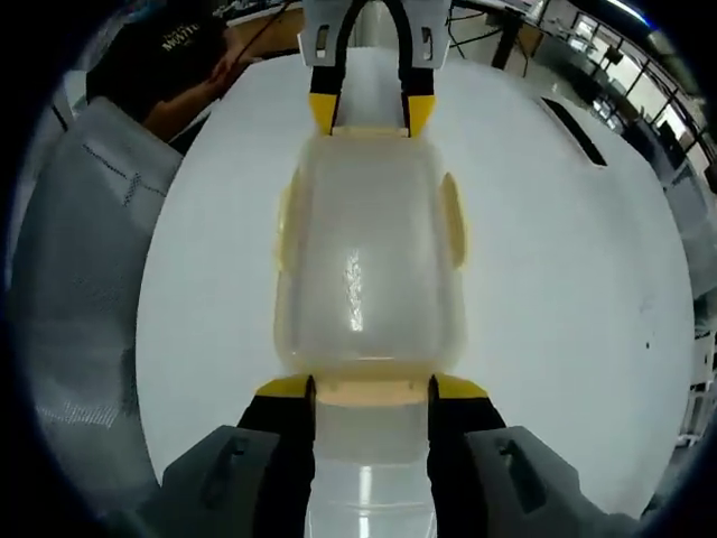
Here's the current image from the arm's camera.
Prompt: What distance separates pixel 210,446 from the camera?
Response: 4.5 cm

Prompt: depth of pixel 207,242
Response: 16.2 cm

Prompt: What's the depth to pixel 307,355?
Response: 12.7 cm

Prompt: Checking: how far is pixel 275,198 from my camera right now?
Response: 17.2 cm

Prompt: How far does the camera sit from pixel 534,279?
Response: 15.5 cm

